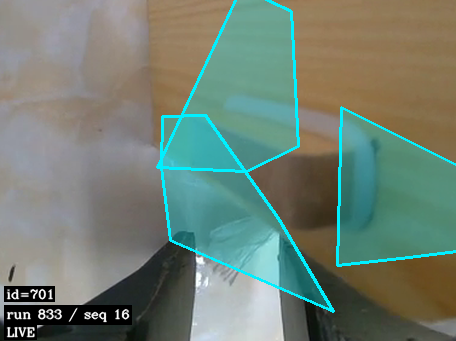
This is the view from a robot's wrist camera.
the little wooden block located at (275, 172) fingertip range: 3.8 inches
